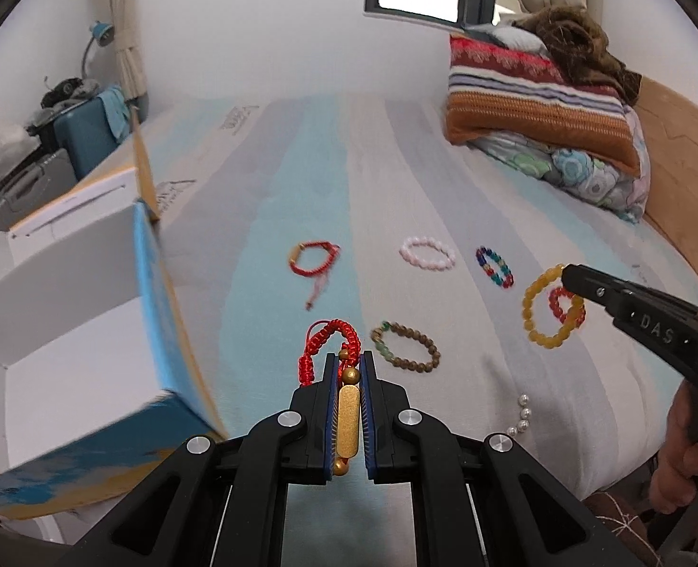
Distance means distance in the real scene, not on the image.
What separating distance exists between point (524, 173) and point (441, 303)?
727 millimetres

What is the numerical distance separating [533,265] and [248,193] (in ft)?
1.65

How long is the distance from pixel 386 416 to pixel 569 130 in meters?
0.93

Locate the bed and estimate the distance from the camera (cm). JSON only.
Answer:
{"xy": [388, 172], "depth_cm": 59.6}

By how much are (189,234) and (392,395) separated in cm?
41.6

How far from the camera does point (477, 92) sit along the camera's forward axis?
0.69m

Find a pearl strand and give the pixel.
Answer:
[525, 412]

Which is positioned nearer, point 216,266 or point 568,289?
point 568,289

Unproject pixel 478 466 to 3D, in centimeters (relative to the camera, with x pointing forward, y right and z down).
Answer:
(6.0, 3.4, 4.7)

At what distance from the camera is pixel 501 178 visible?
669 mm

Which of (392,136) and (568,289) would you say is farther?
(392,136)

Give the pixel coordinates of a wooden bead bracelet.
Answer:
[405, 347]

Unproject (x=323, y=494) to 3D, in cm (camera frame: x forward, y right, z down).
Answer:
(18.1, -1.9, 16.1)

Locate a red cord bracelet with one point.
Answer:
(345, 386)

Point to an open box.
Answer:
(88, 343)

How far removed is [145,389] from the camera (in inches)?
8.59

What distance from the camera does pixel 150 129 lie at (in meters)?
0.80

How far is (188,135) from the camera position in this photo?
0.76m

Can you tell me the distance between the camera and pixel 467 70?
704mm

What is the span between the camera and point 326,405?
0.283 feet

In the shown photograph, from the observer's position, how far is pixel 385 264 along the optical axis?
1.191 ft
